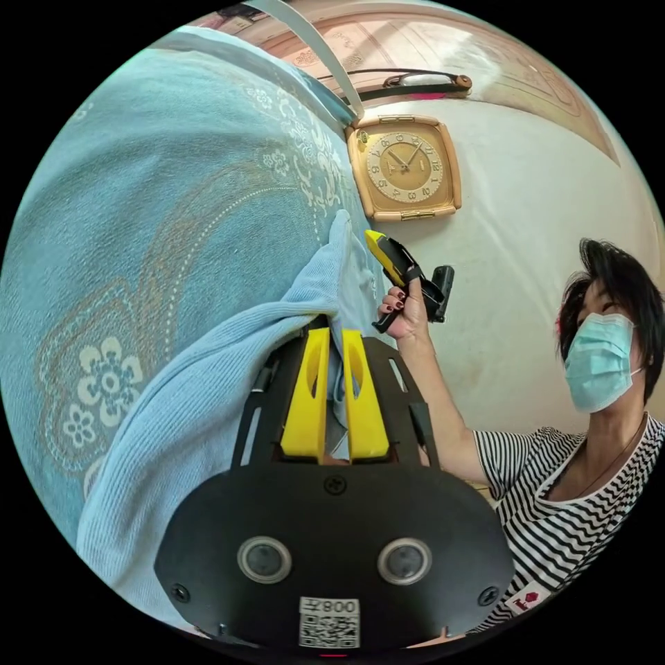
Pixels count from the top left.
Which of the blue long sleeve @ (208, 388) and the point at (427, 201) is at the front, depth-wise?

blue long sleeve @ (208, 388)

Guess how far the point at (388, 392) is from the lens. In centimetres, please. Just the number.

8.1

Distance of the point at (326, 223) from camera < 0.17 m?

nope

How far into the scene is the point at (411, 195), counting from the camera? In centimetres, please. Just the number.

60.5

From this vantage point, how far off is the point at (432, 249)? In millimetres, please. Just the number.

763

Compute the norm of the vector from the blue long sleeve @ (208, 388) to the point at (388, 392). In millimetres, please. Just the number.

97

